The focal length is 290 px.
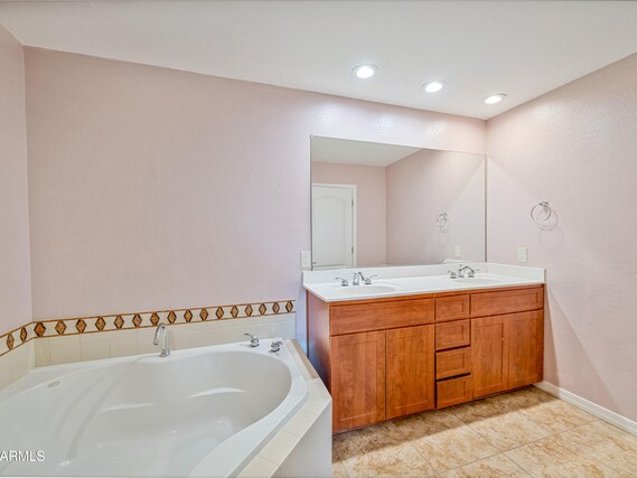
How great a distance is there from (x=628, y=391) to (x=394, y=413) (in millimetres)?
1412

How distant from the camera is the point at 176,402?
5.57 feet

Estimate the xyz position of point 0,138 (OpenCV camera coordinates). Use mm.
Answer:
(-1542, -489, 1426)

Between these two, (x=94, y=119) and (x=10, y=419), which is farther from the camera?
(x=94, y=119)

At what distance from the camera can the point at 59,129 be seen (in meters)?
1.66

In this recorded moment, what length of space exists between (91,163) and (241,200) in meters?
0.86

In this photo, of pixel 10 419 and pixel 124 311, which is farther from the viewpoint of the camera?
pixel 124 311

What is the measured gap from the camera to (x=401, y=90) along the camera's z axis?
6.87 feet

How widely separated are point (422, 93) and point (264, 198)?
1412 mm

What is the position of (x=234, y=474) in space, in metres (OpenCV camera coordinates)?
(-0.27, 0.77, 0.95)

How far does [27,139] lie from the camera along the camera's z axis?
1616 mm

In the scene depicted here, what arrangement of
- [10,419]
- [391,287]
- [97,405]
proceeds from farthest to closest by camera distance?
[391,287] > [97,405] > [10,419]

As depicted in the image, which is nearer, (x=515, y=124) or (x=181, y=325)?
(x=181, y=325)

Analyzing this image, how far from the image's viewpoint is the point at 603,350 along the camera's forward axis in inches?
72.2

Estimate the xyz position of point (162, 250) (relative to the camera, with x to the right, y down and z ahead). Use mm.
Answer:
(-978, 71, 1835)

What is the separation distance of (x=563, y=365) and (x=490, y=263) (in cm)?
89

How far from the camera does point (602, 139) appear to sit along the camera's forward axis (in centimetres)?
182

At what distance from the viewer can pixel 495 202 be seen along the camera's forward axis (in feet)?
8.40

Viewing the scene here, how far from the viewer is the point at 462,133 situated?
259cm

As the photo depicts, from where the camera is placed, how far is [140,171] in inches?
70.3

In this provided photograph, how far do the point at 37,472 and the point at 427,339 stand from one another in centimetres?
207

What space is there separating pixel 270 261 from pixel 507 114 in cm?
234

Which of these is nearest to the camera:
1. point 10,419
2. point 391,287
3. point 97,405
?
point 10,419
